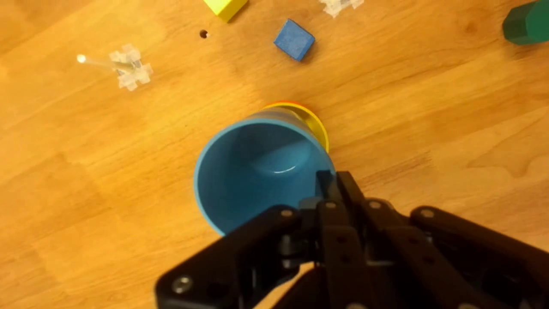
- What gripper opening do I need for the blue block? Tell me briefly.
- That'd be about 34 mm.
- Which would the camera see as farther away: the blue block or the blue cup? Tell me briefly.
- The blue block is the farther one.
